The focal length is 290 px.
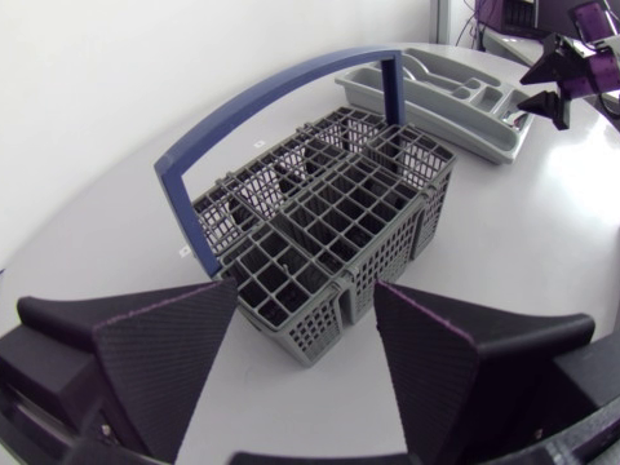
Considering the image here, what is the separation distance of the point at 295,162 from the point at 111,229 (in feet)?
1.22

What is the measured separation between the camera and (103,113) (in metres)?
0.48

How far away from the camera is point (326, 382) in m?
0.25

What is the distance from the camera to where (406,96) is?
1.636 feet

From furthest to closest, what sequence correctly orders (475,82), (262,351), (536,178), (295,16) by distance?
(295,16) > (475,82) > (536,178) > (262,351)

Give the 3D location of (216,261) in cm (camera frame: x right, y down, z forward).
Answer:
(-6.3, 2.0, 18.9)

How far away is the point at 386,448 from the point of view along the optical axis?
19.9cm

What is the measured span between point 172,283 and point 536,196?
0.52m

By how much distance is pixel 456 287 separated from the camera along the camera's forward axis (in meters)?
0.28

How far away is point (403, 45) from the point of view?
0.76m

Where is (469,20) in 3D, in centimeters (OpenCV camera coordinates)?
(73.6, -97.3, 93.8)

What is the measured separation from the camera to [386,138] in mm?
263

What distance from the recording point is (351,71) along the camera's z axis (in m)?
0.51

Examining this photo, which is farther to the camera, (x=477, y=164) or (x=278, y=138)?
(x=278, y=138)

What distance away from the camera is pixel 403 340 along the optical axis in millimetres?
79

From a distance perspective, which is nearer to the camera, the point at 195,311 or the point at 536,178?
the point at 195,311

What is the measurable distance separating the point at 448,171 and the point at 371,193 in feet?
0.26

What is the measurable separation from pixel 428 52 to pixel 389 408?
0.72 meters

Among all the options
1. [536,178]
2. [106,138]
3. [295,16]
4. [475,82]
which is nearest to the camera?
[536,178]

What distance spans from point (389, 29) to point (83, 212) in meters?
1.17

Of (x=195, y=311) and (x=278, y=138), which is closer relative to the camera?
(x=195, y=311)

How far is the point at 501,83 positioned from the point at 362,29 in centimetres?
58.6

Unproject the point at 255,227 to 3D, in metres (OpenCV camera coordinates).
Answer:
(-0.040, -0.003, 0.212)
